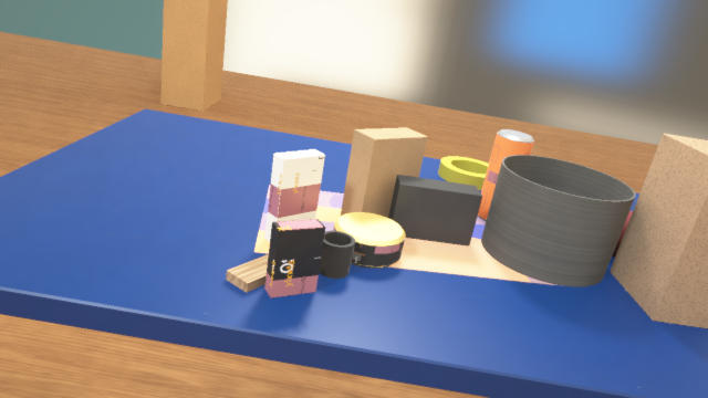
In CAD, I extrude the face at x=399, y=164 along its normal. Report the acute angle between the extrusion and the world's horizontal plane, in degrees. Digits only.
0
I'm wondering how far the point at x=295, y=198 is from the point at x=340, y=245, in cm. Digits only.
9.1
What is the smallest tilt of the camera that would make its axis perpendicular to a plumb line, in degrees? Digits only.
21
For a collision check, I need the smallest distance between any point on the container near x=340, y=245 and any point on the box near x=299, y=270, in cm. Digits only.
2.2
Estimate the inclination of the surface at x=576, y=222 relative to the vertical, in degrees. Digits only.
0
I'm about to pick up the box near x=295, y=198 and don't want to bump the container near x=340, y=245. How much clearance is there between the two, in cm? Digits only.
5.5
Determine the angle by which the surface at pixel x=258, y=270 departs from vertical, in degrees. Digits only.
90
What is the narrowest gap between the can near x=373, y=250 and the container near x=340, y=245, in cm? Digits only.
0.5
